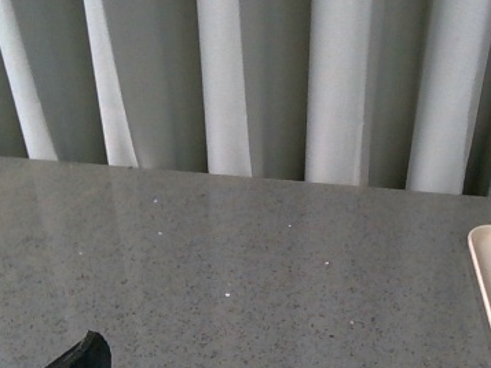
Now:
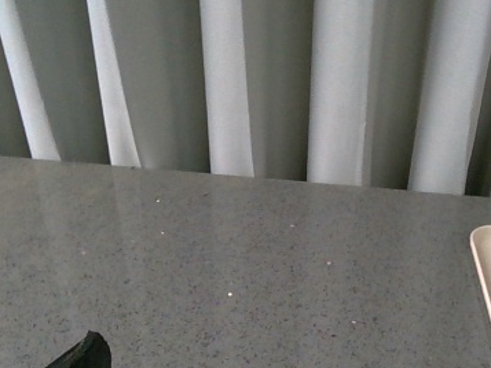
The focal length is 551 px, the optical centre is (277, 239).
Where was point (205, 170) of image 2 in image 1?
[203, 170]
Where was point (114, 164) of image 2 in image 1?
[112, 164]
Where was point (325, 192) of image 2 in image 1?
[323, 192]
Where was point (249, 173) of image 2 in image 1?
[247, 173]
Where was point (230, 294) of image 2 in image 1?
[227, 294]
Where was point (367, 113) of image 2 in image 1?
[365, 112]
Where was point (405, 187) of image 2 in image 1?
[403, 187]
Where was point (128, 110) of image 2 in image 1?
[125, 110]
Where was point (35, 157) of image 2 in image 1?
[32, 157]
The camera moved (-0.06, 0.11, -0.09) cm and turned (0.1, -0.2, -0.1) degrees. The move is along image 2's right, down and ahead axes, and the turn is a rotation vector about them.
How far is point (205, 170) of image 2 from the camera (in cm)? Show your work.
Same point in image 1: (203, 170)
Lens distortion: small
Corrected for the turn = (203, 170) rotated by (-0.1, 0.2, 0.1) degrees = (205, 171)
Disparity in y = 171 - 170 = 1 px, too small to triangulate
Depth: about 75.8 cm
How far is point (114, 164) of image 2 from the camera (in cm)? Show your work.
Same point in image 1: (112, 164)
Lens distortion: small
Corrected for the turn = (112, 164) rotated by (-0.1, 0.2, 0.1) degrees = (114, 165)
Disparity in y = 165 - 164 = 1 px, too small to triangulate
Depth: about 74.3 cm
